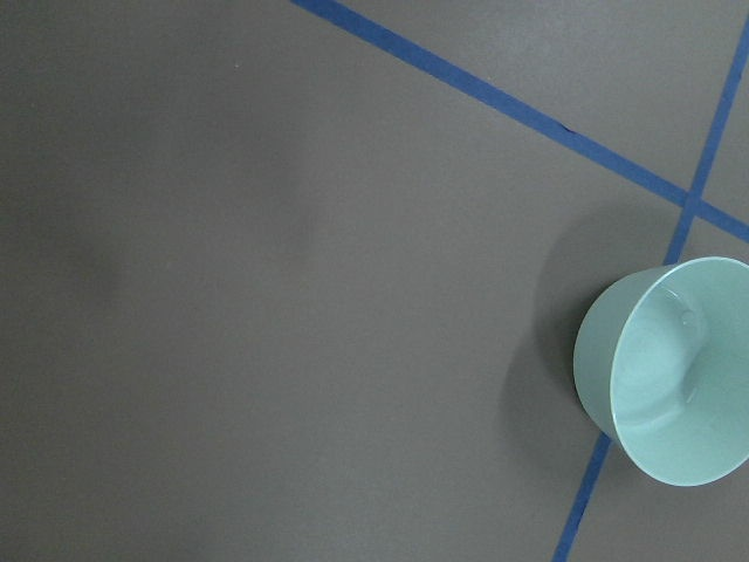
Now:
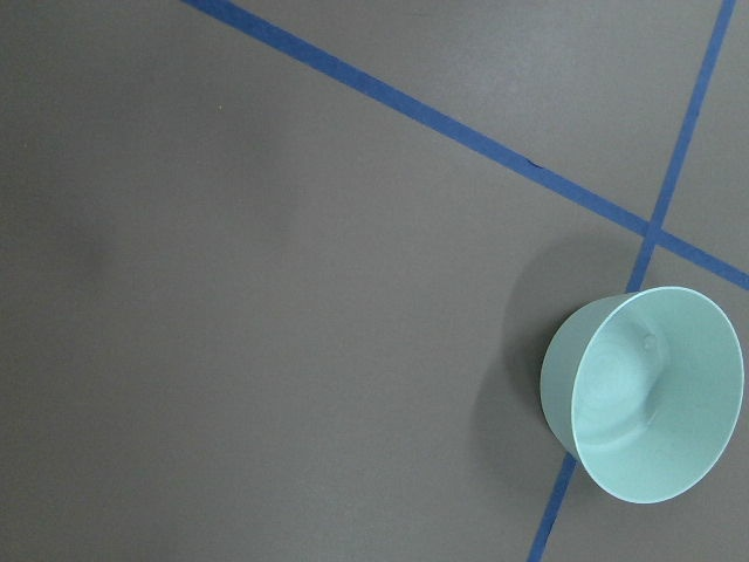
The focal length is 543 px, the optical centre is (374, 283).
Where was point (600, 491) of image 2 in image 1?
[639, 472]
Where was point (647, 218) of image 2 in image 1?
[686, 188]
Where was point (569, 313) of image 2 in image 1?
[603, 287]
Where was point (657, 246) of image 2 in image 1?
[696, 217]
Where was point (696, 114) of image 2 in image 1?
[738, 76]
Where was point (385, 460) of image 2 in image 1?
[412, 440]
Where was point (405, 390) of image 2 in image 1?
[432, 367]
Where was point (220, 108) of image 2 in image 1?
[238, 68]
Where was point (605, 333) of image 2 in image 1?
[642, 308]
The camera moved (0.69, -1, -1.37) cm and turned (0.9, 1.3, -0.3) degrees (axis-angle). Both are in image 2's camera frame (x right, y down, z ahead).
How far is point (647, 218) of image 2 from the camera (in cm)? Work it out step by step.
Match in image 1: (686, 188)
Lens distortion: small
Without the rotation = (686, 188) rotated by (-0.9, -1.3, 0.3) degrees = (670, 199)
Disparity in x = 670 − 647 = 23 px
Pixels from centre = 670 − 374 = 296 px
Depth = (focal length × move right − pixels from centre × move ahead) ÷ disparity = (543 × 0.69 − 296 × (-1.37)) ÷ 23 = (374.67 − (-405.52)) ÷ 23 = 780.19 ÷ 23 = 33.9 cm
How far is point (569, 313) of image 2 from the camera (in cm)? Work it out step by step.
Match in image 1: (603, 287)
Lens distortion: small
Without the rotation = (603, 287) rotated by (-0.9, -1.3, 0.3) degrees = (589, 297)
Disparity in x = 589 − 569 = 20 px
Pixels from centre = 589 − 374 = 215 px
Depth = (focal length × move right − pixels from centre × move ahead) ÷ disparity = (543 × 0.69 − 215 × (-1.37)) ÷ 20 = (374.67 − (-294.55)) ÷ 20 = 669.22 ÷ 20 = 33.5 cm
